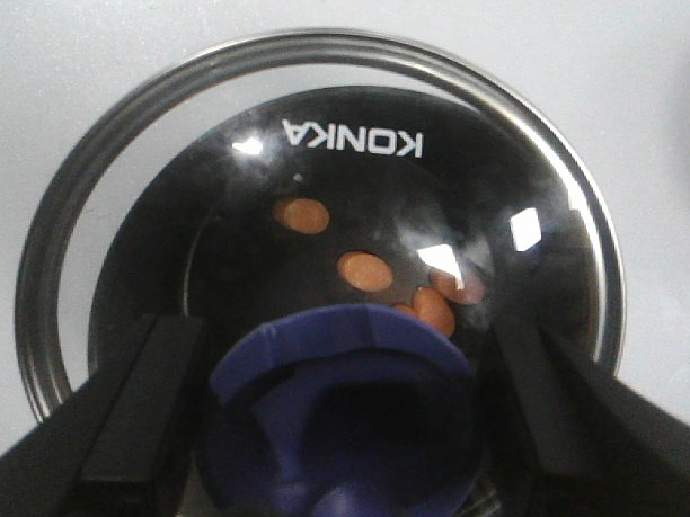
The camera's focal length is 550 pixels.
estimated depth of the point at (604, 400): 8.3 cm
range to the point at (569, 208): 20.3 cm
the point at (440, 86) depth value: 20.2 cm
